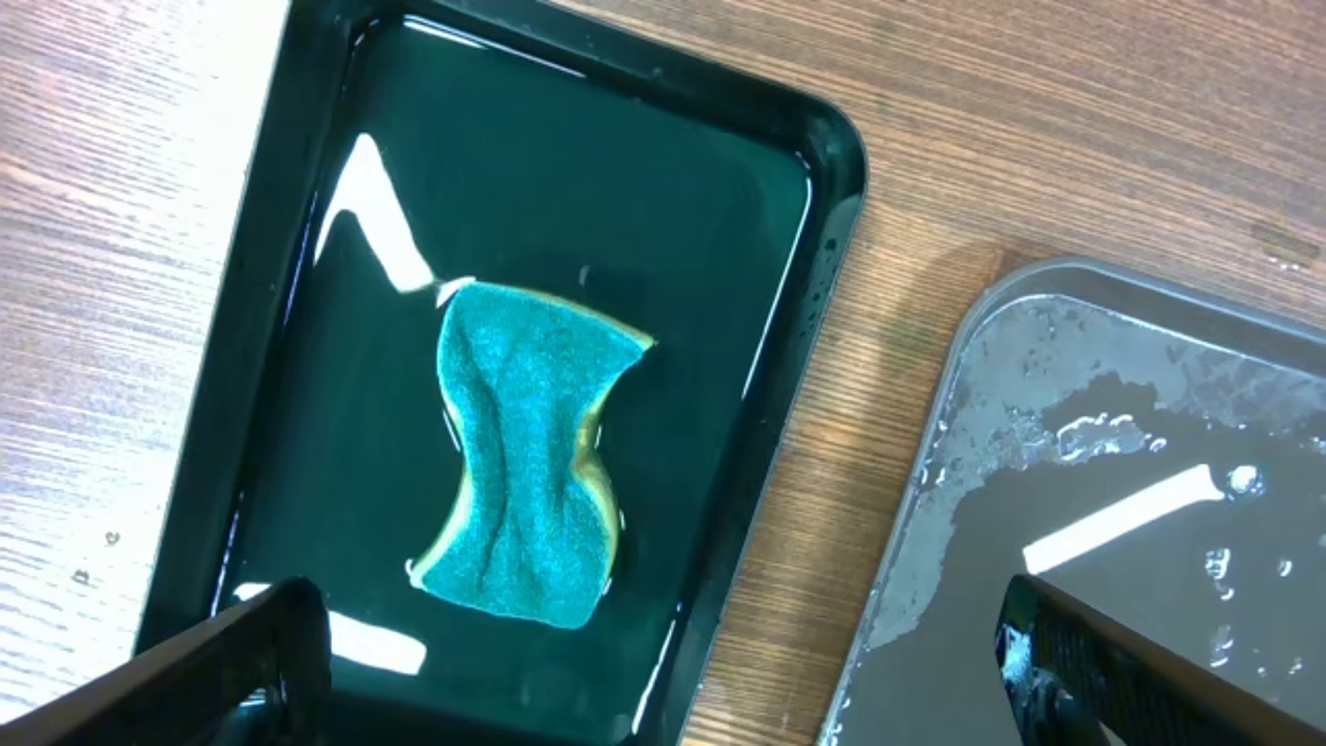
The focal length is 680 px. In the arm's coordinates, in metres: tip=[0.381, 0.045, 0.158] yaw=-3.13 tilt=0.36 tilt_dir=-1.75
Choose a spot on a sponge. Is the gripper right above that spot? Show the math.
Sponge: pixel (535, 355)
Spot straight below the gripper: (632, 417)
Offset right in the picture ≈ -0.034 m
Offset up in the picture ≈ 0.026 m
Picture right, in the arm's axes = (cos(yaw), sin(yaw)) = (cos(-3.13), sin(-3.13)) = (-1.000, -0.012)
Picture up, in the arm's axes = (-sin(yaw), cos(yaw)) = (0.012, -1.000)
Move = offset right × picture right + offset up × picture up = -0.034 × (-1.000, -0.012) + 0.026 × (0.012, -1.000) = (0.034, -0.026) m
Target = tip + move = (0.381, 0.045) + (0.034, -0.026) = (0.415, 0.019) m
Distance to move = √(0.034² + (-0.026)²) = 0.043 m
Lined up (within 0.02 m)? 0.043 ≥ 0.02, so no
